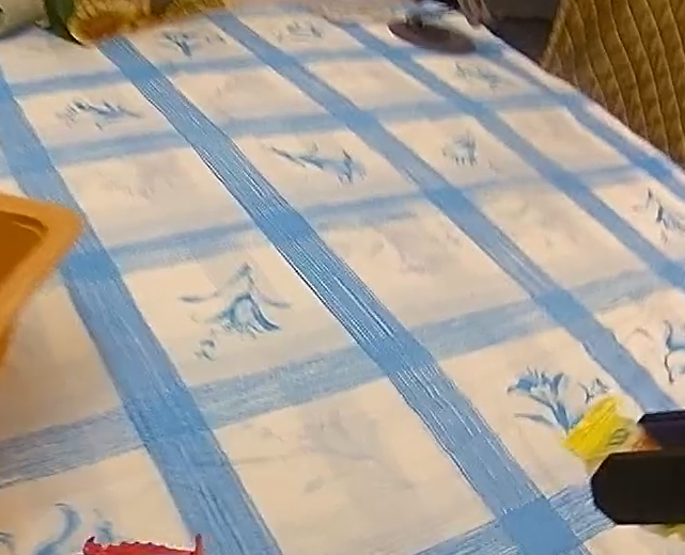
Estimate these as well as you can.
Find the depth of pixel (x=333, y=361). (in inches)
14.5 inches.
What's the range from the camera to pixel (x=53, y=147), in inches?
18.9 inches.
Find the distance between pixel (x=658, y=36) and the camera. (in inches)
40.9 inches.
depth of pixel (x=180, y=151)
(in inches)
19.7 inches.
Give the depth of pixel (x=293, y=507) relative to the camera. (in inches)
11.7 inches.
